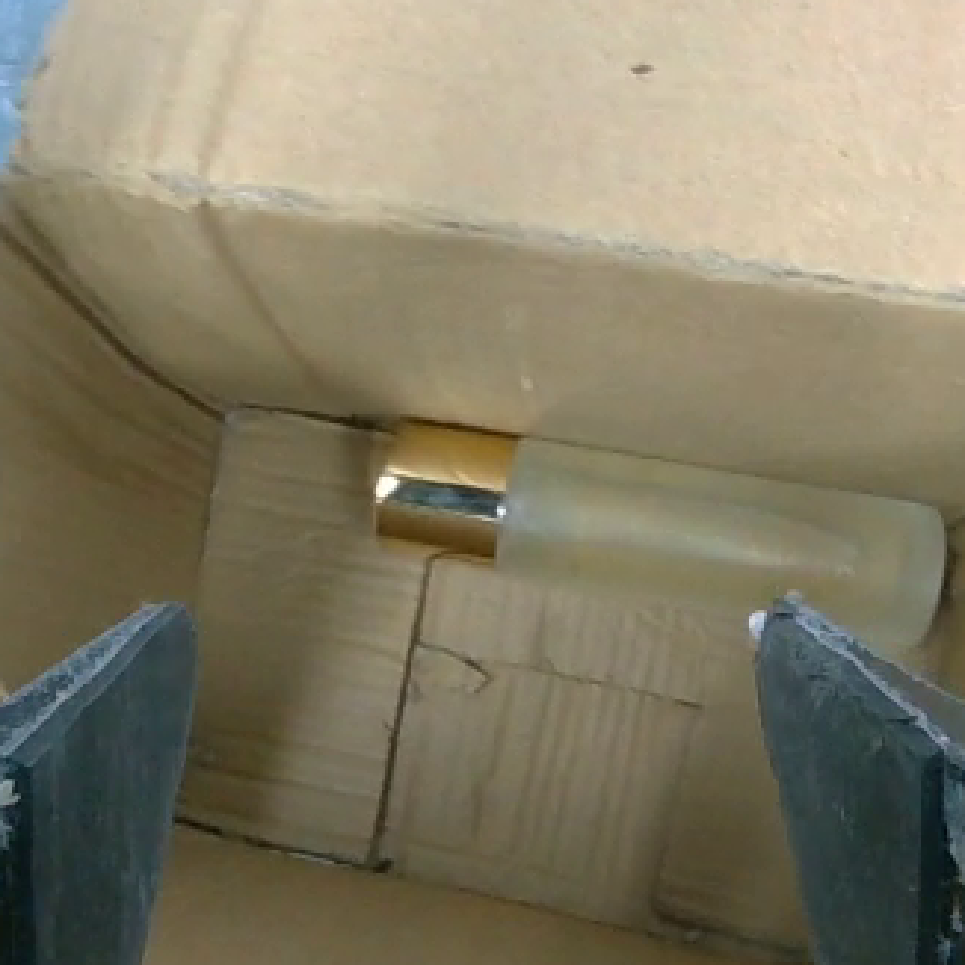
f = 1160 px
The breadth of the gold cap is about 3.8 cm.
The camera's distance to the gold cap comes out to 34.2 cm.
